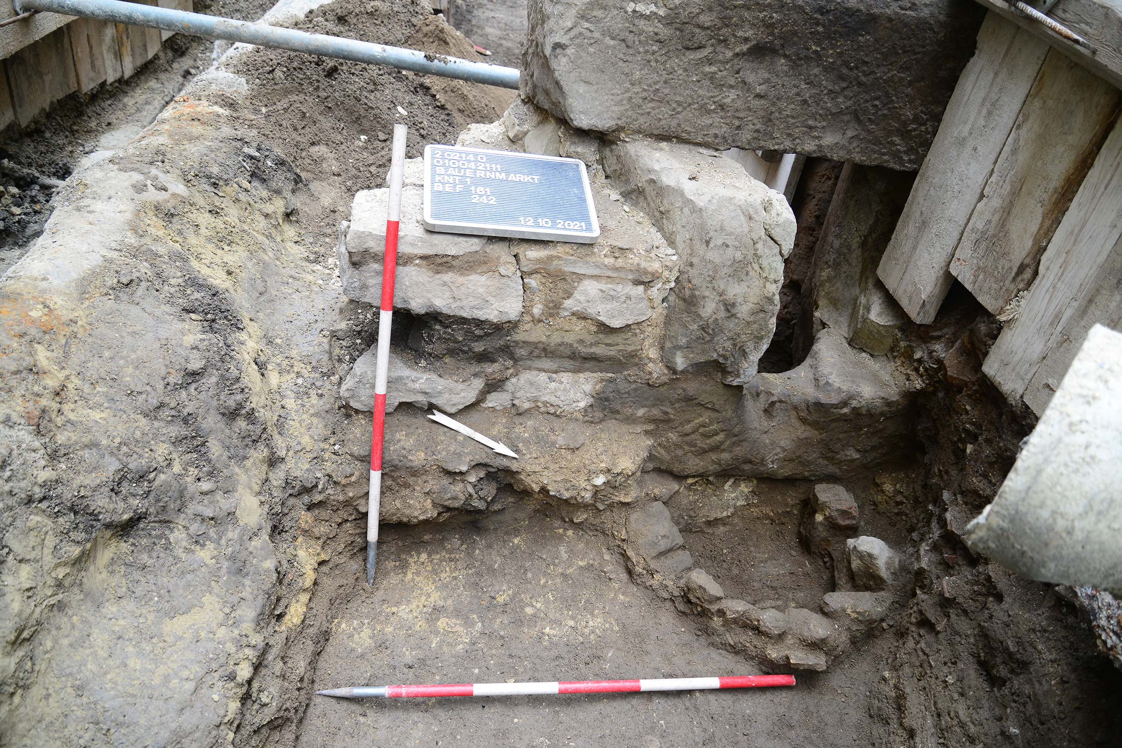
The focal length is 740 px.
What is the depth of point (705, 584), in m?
2.668
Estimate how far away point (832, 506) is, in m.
2.984
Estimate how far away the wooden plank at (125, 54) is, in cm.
437.1
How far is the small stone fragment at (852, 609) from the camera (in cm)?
264.1
